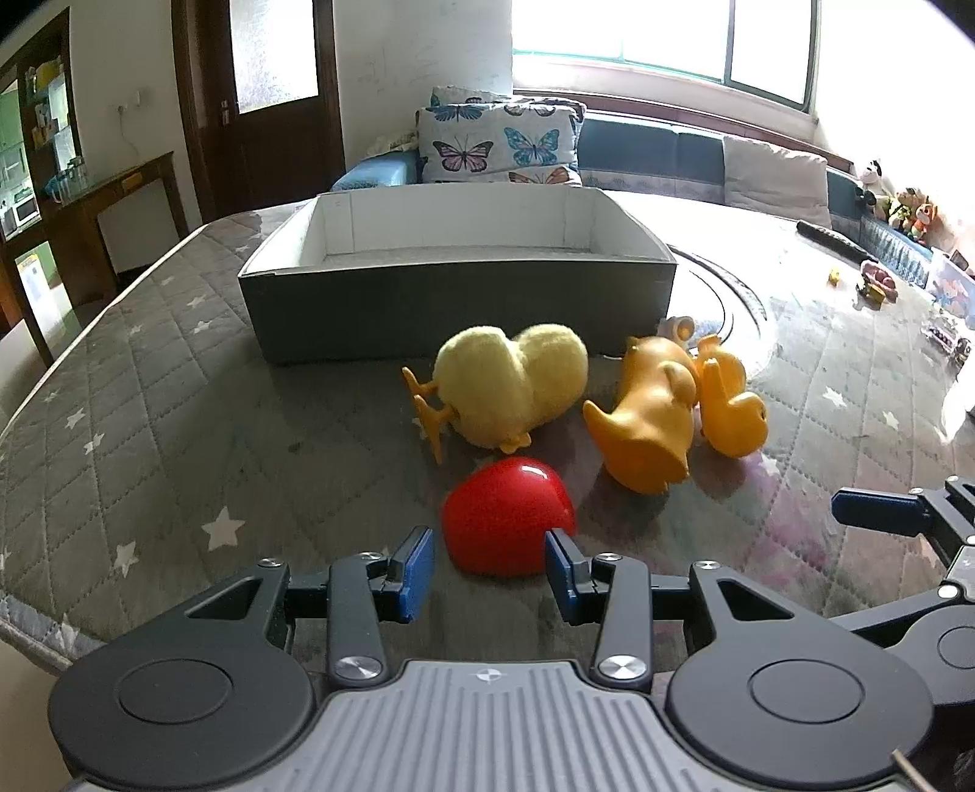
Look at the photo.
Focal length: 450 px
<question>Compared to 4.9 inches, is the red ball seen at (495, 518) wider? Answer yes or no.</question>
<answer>No.</answer>
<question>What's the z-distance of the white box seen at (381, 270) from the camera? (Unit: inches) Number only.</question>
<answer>9.6</answer>
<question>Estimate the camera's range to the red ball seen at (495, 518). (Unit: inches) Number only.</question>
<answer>7.1</answer>
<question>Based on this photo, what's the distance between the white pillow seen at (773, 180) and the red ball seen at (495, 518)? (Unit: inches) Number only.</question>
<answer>87.3</answer>
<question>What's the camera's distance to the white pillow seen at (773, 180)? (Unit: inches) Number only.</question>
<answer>60.9</answer>
